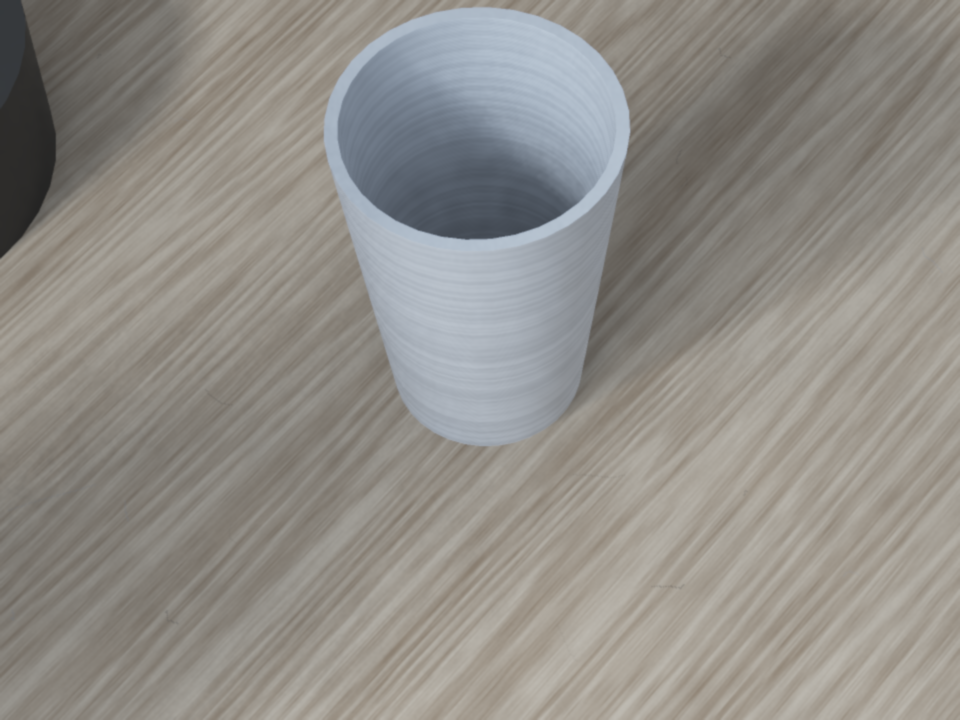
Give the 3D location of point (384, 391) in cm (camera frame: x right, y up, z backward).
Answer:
(-2.4, -0.8, -66.8)

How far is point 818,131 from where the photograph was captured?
2.322 ft

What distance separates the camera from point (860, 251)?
686mm

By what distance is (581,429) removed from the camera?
66.0cm

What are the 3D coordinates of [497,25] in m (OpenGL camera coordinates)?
(0.004, 0.077, -0.605)

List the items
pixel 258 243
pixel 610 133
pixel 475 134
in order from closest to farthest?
pixel 610 133, pixel 475 134, pixel 258 243

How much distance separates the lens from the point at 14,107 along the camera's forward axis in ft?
2.19

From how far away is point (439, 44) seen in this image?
0.61m

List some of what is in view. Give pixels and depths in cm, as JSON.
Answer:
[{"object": "cup", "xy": [477, 169], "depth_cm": 64.3}]

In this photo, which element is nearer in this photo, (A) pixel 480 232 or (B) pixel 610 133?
(B) pixel 610 133

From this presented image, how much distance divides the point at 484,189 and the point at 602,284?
0.168 feet

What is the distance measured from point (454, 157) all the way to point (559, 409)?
0.227ft

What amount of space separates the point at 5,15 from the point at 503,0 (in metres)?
0.14

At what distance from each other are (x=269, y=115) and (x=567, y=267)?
0.508 ft

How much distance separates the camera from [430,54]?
0.61 m

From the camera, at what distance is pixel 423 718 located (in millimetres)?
619

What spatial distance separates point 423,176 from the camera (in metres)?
0.64

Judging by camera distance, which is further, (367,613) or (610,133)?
(367,613)
